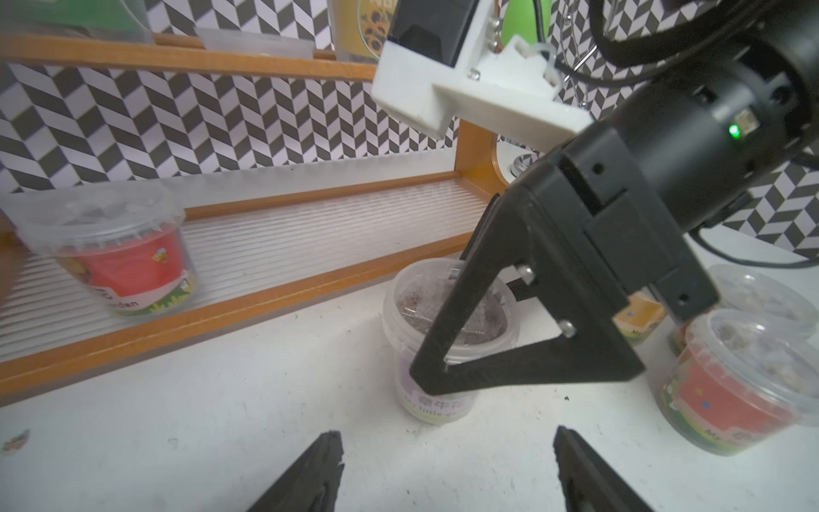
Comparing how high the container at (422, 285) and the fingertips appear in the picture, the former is higher.
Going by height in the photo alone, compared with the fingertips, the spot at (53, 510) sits lower.
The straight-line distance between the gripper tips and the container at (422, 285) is 3 inches.
